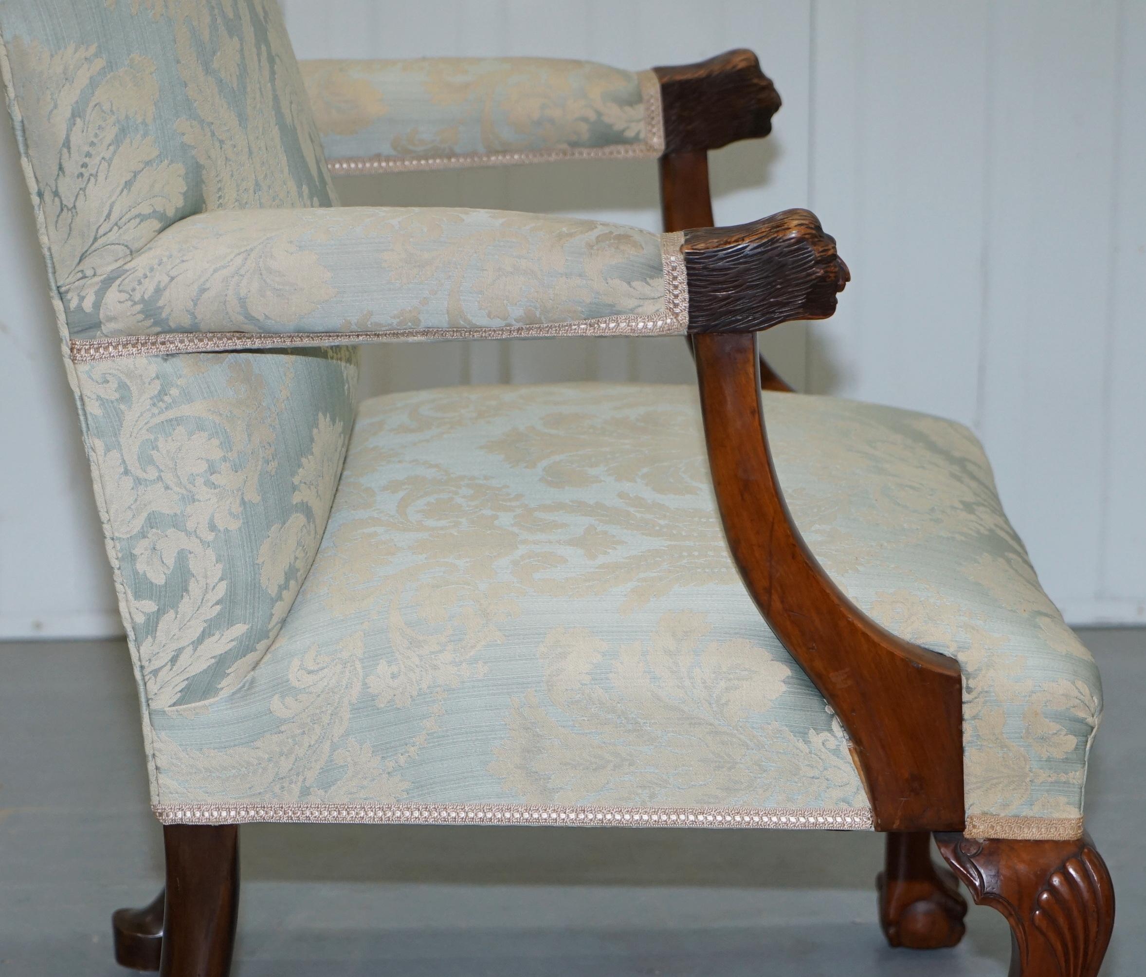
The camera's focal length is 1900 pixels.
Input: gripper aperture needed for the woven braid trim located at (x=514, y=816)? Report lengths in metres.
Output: Best guess: 0.01 meters.
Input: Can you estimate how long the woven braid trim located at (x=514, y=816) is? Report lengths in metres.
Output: 0.49 meters or so.
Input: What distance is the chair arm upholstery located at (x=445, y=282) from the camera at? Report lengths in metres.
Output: It's roughly 1.19 meters from the lens.
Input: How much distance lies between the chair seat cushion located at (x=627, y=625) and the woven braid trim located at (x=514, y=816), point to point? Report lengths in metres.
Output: Looks like 0.15 meters.
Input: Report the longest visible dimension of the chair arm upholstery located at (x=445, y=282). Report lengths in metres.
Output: Estimated 0.49 meters.
